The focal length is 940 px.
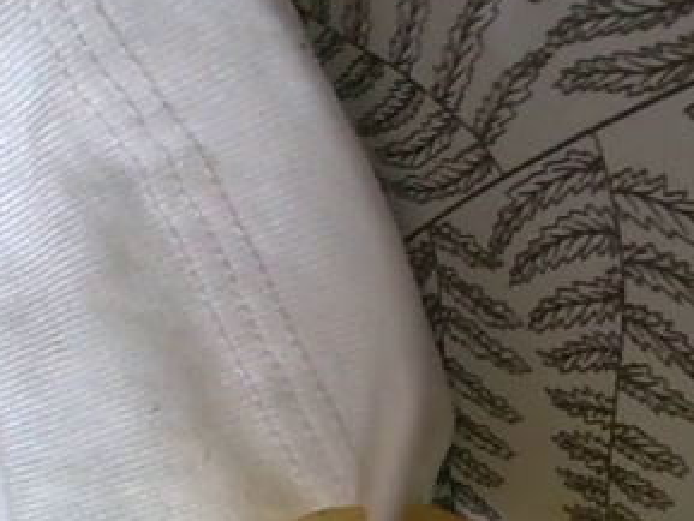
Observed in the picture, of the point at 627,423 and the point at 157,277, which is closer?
the point at 627,423

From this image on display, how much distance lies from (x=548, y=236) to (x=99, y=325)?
5.7 cm

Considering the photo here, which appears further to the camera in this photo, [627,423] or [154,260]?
[154,260]

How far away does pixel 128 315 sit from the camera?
11.2 centimetres

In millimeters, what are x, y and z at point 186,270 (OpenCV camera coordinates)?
(-18, 1, 107)

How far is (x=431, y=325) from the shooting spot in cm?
10.1

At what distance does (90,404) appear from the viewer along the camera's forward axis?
117 mm

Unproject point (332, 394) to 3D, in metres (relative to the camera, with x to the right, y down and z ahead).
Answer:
(-0.002, 0.014, 0.102)

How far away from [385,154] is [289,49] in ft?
0.049

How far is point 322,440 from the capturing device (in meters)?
0.104

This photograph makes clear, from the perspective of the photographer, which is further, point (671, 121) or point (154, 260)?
point (154, 260)

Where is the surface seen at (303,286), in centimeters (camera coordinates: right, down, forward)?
(-0.5, 0.3, 10.1)

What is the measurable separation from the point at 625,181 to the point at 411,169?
2.6 centimetres

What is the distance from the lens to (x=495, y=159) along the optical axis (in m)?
0.086

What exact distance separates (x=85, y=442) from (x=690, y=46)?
0.285 feet

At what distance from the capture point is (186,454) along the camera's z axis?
0.369ft

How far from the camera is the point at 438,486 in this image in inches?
4.25

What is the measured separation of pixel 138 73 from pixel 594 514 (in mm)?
66

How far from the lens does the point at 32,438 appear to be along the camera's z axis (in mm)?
124

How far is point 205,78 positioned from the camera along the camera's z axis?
10.0 cm
